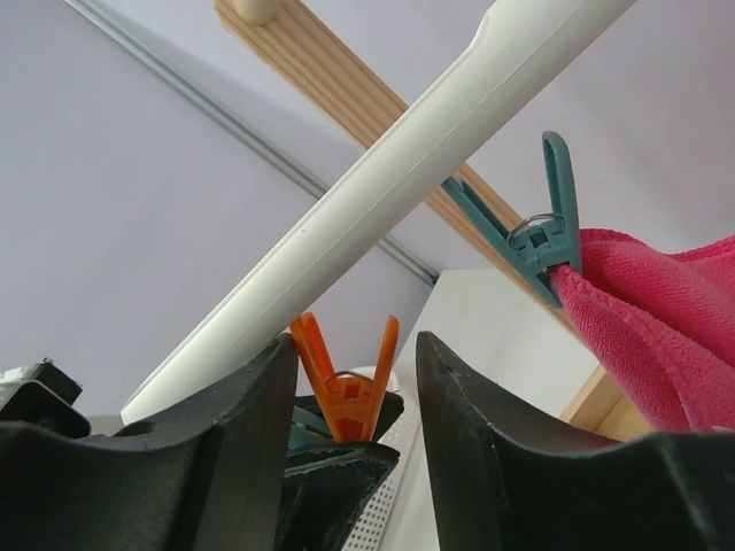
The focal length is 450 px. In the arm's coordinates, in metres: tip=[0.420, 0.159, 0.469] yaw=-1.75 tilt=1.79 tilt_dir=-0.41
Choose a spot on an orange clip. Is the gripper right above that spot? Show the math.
Orange clip: at (346, 385)
Going straight down, the gripper lands at: (356, 340)
Gap right in the image ≈ -0.015 m
Gap up in the image ≈ -0.004 m
Image right, in the arm's axes = (cos(yaw), sin(yaw)) = (cos(-1.75), sin(-1.75)) = (-0.178, -0.984)
Image up, in the arm's axes = (-sin(yaw), cos(yaw)) = (0.984, -0.178)
Move = gap right × image right + gap up × image up = -0.015 × (-0.178, -0.984) + (-0.004) × (0.984, -0.178) = (-0.001, 0.015) m
New position = tip + move = (0.420, 0.159) + (-0.001, 0.015) = (0.419, 0.174) m
Length of the move = √((-0.001)² + 0.015²) = 0.015 m
Lined up (within 0.02 m)? 0.015 < 0.02, so yes
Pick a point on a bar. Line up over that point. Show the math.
Bar: at (391, 185)
Going straight down, the gripper lands at: (356, 340)
Gap right in the image ≈ 0.046 m
Gap up in the image ≈ -0.005 m, ignoring height (the point only appears above the landing spot because of the viewpoint)
Image right, in the arm's axes = (cos(yaw), sin(yaw)) = (cos(-1.75), sin(-1.75)) = (-0.178, -0.984)
Image up, in the arm's axes = (-sin(yaw), cos(yaw)) = (0.984, -0.178)
Move = gap right × image right + gap up × image up = 0.046 × (-0.178, -0.984) + (-0.005) × (0.984, -0.178) = (-0.013, -0.044) m
New position = tip + move = (0.420, 0.159) + (-0.013, -0.044) = (0.407, 0.115) m
Length of the move = √((-0.013)² + (-0.044)²) = 0.046 m
Lined up before the move (within 0.02 m)? 0.046 ≥ 0.02, so no
